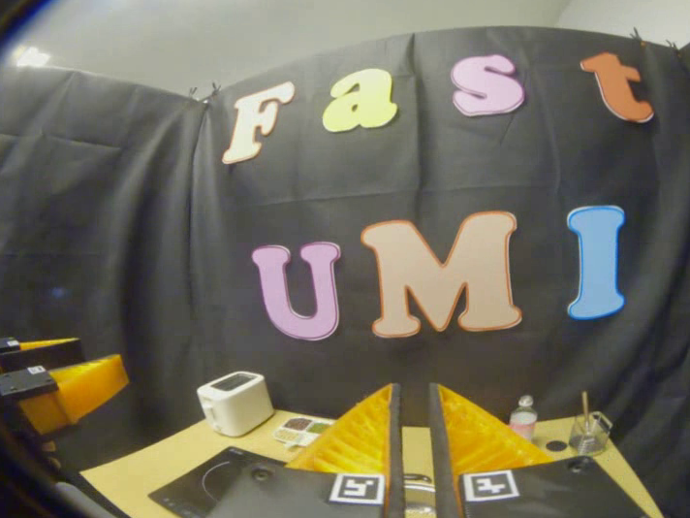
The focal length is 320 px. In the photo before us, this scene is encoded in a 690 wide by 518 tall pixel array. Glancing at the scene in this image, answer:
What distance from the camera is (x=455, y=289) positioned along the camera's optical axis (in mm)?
694

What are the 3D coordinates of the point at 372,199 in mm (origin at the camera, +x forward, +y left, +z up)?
(777, -67, 172)

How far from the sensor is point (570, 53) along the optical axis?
1.790 feet

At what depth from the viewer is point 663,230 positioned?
47.1cm

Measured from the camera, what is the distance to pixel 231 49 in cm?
96.3

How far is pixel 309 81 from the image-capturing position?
33.98 inches

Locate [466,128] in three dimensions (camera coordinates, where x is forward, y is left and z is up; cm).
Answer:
(68.3, -29.4, 38.1)

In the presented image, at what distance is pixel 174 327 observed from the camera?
35.48 inches

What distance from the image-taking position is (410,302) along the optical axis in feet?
2.442

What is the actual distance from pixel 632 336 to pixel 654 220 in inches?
13.85

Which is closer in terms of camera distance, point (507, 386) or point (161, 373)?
point (507, 386)

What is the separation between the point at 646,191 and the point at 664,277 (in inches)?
10.45

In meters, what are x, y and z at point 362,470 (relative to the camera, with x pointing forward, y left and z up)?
(0.074, -0.001, -0.073)

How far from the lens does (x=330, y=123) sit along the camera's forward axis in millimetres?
831

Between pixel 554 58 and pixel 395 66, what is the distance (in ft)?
1.601

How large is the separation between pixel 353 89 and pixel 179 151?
2.244ft

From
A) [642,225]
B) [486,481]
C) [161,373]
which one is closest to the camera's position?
[486,481]

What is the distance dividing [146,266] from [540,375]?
1199mm

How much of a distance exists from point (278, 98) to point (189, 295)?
2.596 ft

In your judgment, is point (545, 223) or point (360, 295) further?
point (360, 295)

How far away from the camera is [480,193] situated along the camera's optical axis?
67.4cm

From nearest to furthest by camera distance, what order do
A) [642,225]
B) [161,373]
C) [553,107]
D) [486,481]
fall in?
[486,481] → [642,225] → [553,107] → [161,373]

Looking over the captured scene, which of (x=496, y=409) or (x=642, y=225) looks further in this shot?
(x=496, y=409)
